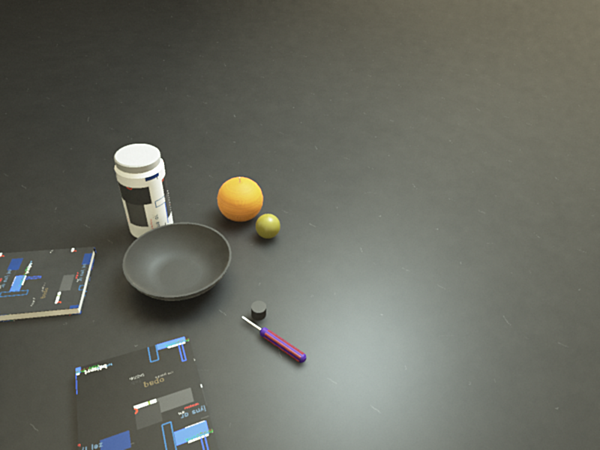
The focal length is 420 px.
Would you say the surface at (x=154, y=374) lies more than 100 cm from where the camera is? No
What is the distance between the surface at (x=433, y=19) and the jar seen at (x=142, y=187), measured point to point in centimetres? Digits only. 179.5
What's the range from the camera to the ball seen at (x=268, y=226) in centimetres? Digits only. 71.7
What distance is the cap seen at (x=258, y=310) from the camera at in centimetres? Digits only. 60.2
So how far away from us is the jar seen at (x=142, y=187) in this picture in centimetres? Digits only. 64.6
